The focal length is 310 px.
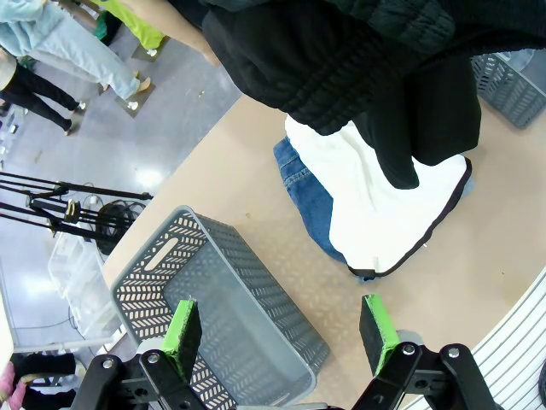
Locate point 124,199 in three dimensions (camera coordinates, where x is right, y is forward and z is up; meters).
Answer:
(-0.976, 1.895, 0.043)

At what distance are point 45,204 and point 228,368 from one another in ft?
3.51

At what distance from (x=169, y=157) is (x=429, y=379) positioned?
186.9cm

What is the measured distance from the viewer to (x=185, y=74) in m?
1.89

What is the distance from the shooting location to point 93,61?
150.2cm

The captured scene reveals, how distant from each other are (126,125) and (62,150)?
3.180 feet

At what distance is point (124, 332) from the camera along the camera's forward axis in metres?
1.68

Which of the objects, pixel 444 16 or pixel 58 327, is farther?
pixel 58 327

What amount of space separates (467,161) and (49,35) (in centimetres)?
188.0

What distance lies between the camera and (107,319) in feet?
5.68

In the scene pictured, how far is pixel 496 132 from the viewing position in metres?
0.38

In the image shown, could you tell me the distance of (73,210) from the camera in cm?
108.4

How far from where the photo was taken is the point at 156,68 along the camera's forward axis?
6.657ft

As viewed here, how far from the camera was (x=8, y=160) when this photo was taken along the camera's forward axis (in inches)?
122.18

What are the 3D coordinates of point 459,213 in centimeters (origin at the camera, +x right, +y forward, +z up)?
(27.3, 39.3, -1.2)

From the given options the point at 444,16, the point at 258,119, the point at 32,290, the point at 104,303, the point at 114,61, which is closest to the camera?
the point at 444,16

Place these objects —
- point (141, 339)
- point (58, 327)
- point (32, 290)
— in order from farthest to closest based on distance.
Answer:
point (32, 290)
point (58, 327)
point (141, 339)

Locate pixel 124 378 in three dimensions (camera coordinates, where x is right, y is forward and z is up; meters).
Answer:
(-0.049, 0.084, -0.058)

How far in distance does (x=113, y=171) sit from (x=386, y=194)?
6.807 feet

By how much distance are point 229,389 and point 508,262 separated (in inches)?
19.75

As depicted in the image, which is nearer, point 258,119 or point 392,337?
point 392,337

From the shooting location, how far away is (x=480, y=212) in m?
0.38

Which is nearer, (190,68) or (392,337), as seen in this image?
(392,337)
